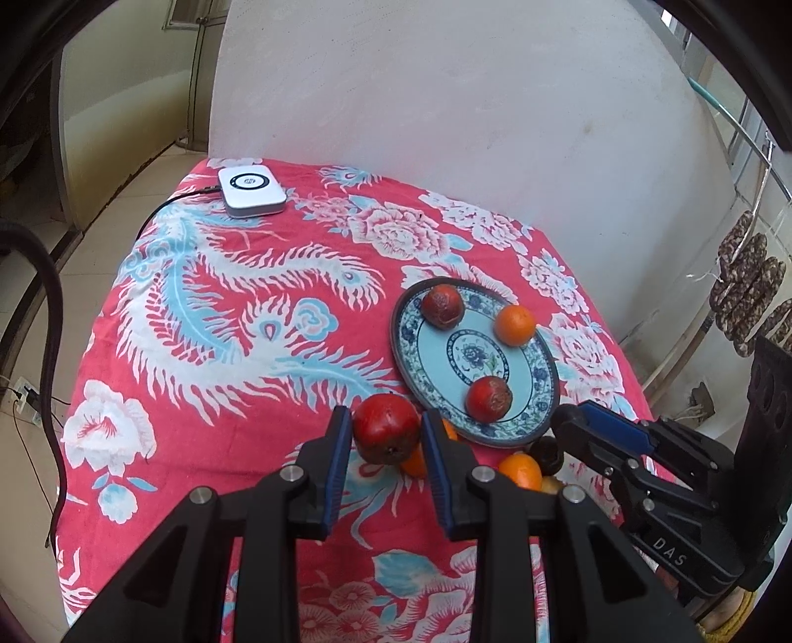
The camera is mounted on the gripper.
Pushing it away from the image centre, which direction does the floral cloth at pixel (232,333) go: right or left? left
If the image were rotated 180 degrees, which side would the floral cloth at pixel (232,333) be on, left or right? right
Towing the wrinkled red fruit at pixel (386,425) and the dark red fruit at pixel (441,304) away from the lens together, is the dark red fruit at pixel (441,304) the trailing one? no
